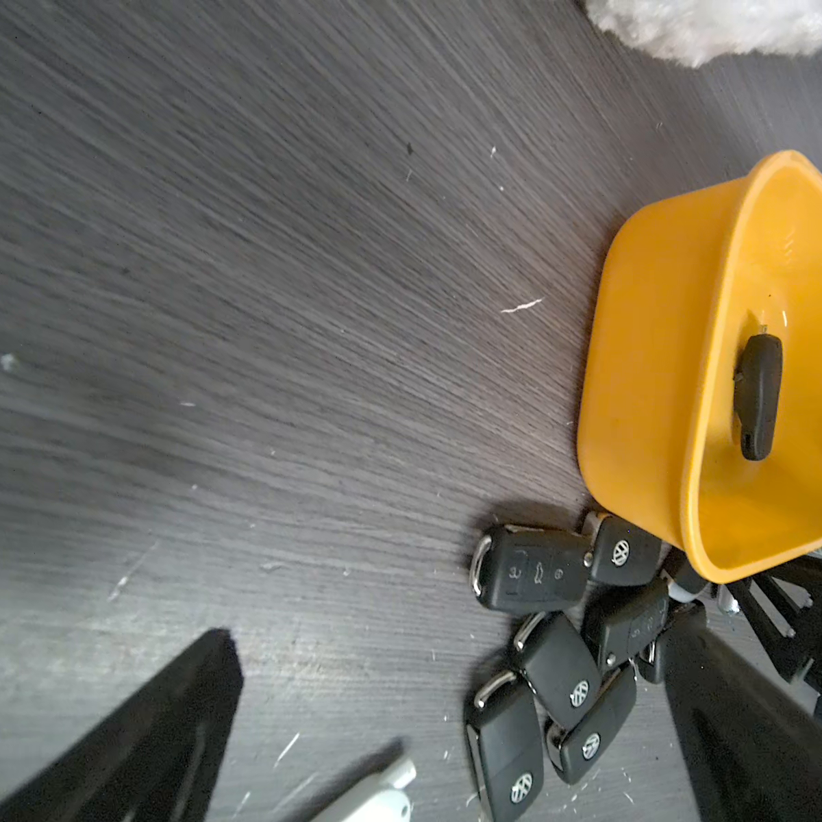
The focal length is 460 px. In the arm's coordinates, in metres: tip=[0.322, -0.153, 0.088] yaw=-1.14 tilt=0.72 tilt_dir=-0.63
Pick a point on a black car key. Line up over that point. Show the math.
Black car key: pixel (501, 726)
Spot straight below the gripper: (312, 534)
Error right in the image ≈ 0.075 m
Error up in the image ≈ -0.098 m
Image right, in the arm's axes = (cos(yaw), sin(yaw)) = (cos(-1.14), sin(-1.14)) = (0.418, -0.909)
Image up, in the arm's axes = (-sin(yaw), cos(yaw)) = (0.909, 0.418)
Move = error right · image right + error up · image up = 0.075 · (0.418, -0.909) + (-0.098) · (0.909, 0.418) = (-0.058, -0.109) m
Target = tip + move = (0.322, -0.153) + (-0.058, -0.109) = (0.264, -0.262) m
Length of the move = √((-0.058)² + (-0.109)²) = 0.123 m
Lined up to begin with (within 0.02 m)? 0.123 ≥ 0.02, so no
